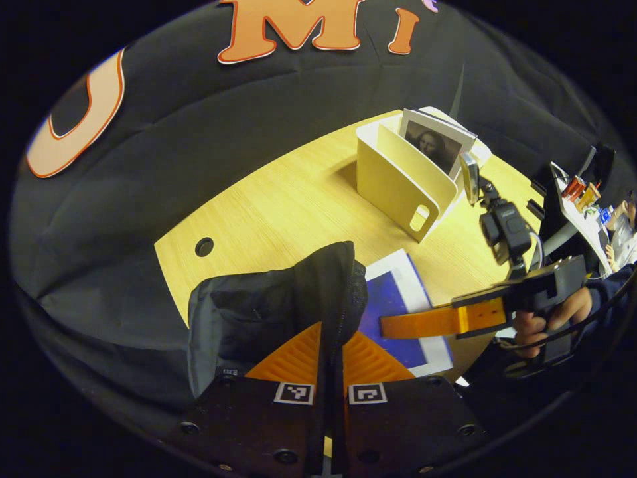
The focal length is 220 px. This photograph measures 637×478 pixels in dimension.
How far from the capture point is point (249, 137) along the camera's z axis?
0.453m

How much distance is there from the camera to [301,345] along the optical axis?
105mm

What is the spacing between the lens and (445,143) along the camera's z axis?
33.2 cm

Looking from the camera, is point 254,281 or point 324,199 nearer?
point 254,281

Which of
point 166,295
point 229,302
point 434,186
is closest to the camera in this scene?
point 229,302

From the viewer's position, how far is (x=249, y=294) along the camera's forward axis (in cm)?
35.1

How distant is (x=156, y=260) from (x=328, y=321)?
0.630 m

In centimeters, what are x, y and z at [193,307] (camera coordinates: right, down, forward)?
(-22.5, 13.8, 31.4)

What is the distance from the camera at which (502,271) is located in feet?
1.212

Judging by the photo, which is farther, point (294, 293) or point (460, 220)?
point (460, 220)

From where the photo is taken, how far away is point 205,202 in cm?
54.2

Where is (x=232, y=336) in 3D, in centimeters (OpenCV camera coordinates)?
(-14.6, 18.5, 30.1)

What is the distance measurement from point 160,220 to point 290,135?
45.4 cm

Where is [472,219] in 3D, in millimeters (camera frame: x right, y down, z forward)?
(409, -62, 454)

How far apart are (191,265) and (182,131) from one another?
1.154ft

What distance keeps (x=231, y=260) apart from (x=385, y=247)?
342 mm

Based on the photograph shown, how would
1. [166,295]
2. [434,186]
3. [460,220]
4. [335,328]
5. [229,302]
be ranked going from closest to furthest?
[335,328] < [229,302] < [434,186] < [460,220] < [166,295]

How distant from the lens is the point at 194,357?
0.838 ft

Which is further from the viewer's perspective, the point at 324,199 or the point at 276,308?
the point at 324,199

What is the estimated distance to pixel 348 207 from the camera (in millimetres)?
499

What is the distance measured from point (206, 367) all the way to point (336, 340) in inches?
11.57

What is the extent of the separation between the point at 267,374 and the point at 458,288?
0.434 meters

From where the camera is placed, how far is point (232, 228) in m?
0.495
